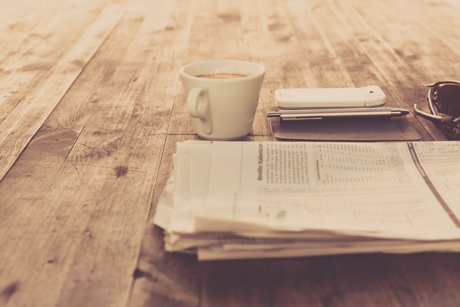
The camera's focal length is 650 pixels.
Question: By how much does the camera's distance to the spot at pixel (160, 106) exceed its distance to the white ceramic coffee cup at pixel (222, 97), in mm?
Answer: 120

Question: How much distance separates the camera from the pen clip, in mm?
Answer: 646

Question: Is the white flip phone more distant from the camera than 340 mm? (yes/no)
Answer: yes

Question: Along the viewing direction, how far away is the silver ballpoint pen, in mm?
Answer: 644

Question: Need depth of the spot at pixel (57, 100) from the camera. Give it in mm.
Answer: 739

